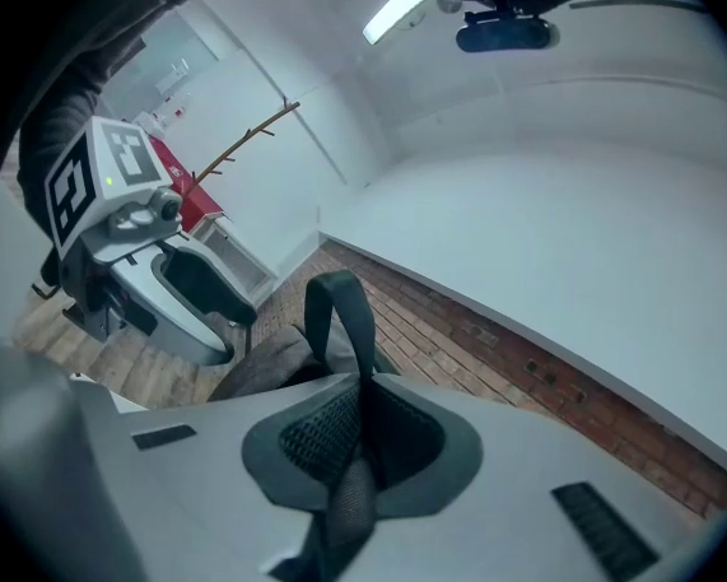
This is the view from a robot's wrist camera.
- estimated depth of the spot at pixel (279, 250): 2.25 m
- distance the spot at pixel (225, 191) to the thin branched wooden stand @ (242, 141): 1.23 m
- depth of the thin branched wooden stand @ (242, 141): 0.84 m
- the spot at pixel (322, 248) distance from lens: 2.17 m
